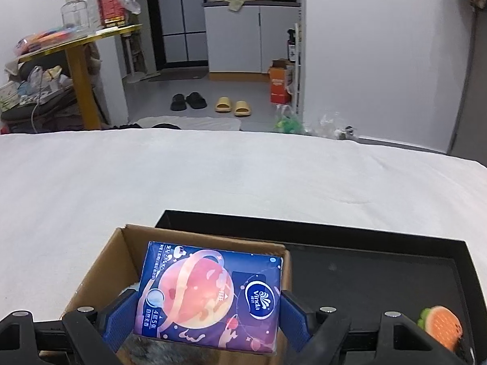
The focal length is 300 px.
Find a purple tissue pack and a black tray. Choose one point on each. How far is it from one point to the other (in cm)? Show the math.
Purple tissue pack: at (218, 299), depth ≈ 12.4 cm
Black tray: at (366, 274), depth ≈ 31.3 cm
Gap in the image plane ≈ 18.1 cm
Depth gap = 31.3 − 12.4 = 18.9 cm
Distance = √(gap in the image plane² + depth gap²) = √(18.1² + 18.9²) = 26.2 cm
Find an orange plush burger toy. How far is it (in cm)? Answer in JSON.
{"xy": [440, 323], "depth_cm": 22.0}
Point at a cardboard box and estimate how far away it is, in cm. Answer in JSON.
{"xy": [281, 72], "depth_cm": 184.1}
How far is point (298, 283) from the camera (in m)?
0.319
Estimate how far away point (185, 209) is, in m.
0.449
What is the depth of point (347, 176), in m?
0.484
